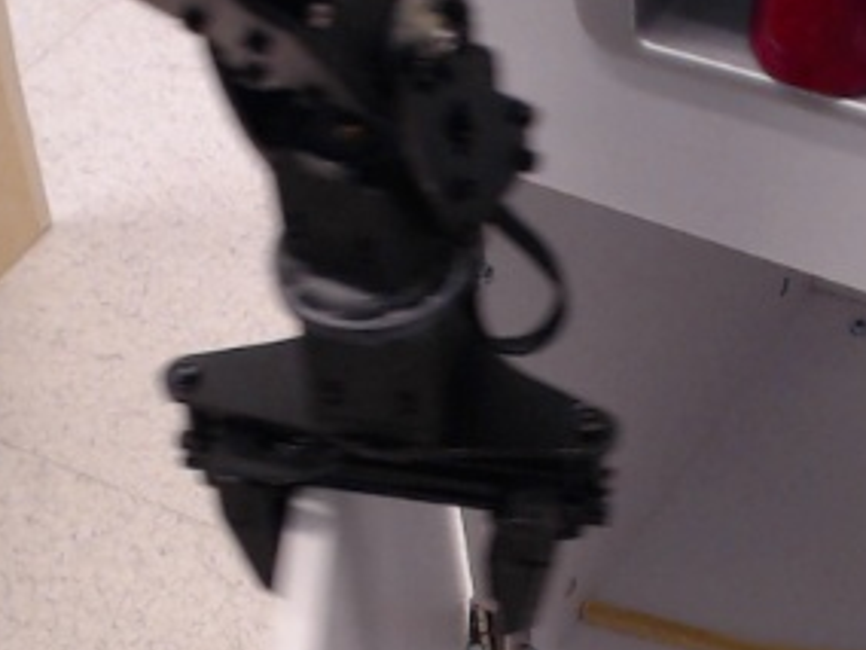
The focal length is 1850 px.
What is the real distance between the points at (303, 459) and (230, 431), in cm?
1.8
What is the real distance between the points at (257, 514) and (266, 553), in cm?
1.6
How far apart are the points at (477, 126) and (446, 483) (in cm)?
10.3
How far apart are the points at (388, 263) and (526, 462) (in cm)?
7.4
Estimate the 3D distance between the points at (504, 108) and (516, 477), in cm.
9.4
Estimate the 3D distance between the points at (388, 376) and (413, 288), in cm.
2.8
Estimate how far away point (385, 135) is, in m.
0.357
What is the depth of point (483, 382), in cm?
42.2
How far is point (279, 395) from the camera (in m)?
0.418
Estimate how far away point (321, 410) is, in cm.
40.6
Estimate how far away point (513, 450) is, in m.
0.410
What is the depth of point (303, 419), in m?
0.414
